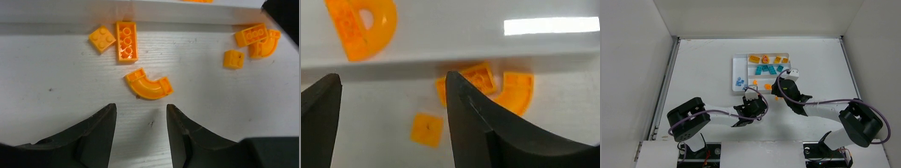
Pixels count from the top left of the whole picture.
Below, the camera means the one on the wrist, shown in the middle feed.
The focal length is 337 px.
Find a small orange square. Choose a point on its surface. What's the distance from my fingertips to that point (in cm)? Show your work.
Where the fingertips would meet: at (392, 80), depth ~ 14.9 cm
Small orange square: at (426, 129), depth ~ 19.0 cm
Ahead = object depth - fingertip depth = 19.0 - 14.9 = 4.1 cm
Right of the fingertips ~ 1.8 cm
Down from the fingertips ~ 3.4 cm
Total distance = sqrt(ahead**2 + right**2 + down**2) = sqrt(4.1**2 + 1.8**2 + 3.4**2) = 5.6 cm
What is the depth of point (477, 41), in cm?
19.5
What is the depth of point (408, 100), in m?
0.205
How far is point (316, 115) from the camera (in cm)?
10.7
